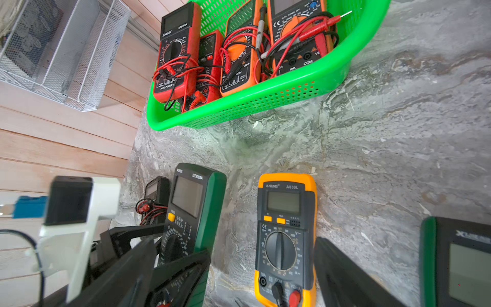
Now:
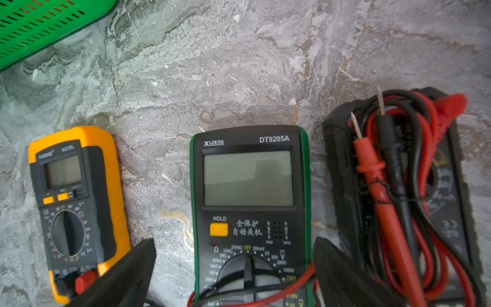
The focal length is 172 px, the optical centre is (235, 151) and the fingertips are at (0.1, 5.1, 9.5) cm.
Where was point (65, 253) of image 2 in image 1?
[274, 264]
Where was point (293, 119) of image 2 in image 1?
out of view
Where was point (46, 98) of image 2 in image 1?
[260, 141]
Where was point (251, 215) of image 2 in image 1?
out of view
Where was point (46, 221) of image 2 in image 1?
[263, 233]
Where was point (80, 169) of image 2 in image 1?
[299, 206]
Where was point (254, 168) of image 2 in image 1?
out of view
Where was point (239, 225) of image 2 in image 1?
out of view
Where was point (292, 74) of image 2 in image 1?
out of view
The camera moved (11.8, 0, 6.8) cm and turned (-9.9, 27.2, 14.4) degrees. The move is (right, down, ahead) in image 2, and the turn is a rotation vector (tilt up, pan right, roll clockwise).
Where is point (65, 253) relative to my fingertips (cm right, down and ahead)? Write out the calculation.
Same point in image 1: (274, 264)
Lens distortion: small
With the camera's turn undone = (274, 264) rotated by (9.9, -27.2, -14.4) degrees = (213, 221)
Disparity in x = 213 − 65 = 148 px
Pixels from centre = 213 − 235 = -22 px
Depth = (focal length × move right − pixels from centre × move ahead) / disparity = (172 × 11.8 − (-22) × 6.8) / 148 = (2029.6 − (-149.6)) / 148 = 2179.2 / 148 = 14.7 cm
Right of the camera ≈ -14.6 cm
Down from the camera ≈ 8.2 cm
From the fingertips = (right, down, depth) − fingertips = (-14.6, 8.2, 14.7) − (0.1, 5.1, 9.5) = (-14.7, 3.1, 5.2) cm
Would the fingertips close on that exact spot? no
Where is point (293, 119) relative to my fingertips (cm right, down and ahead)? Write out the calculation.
Same point in image 1: out of view, so can't triangulate
Estimated depth ≈ 14.5 cm
Right of the camera ≈ 4.9 cm
Down from the camera ≈ -2.5 cm
From the fingertips = (right, down, depth) − fingertips = (4.9, -2.5, 14.5) − (0.1, 5.1, 9.5) = (4.8, -7.6, 5.0) cm
Would the fingertips close on that exact spot? no
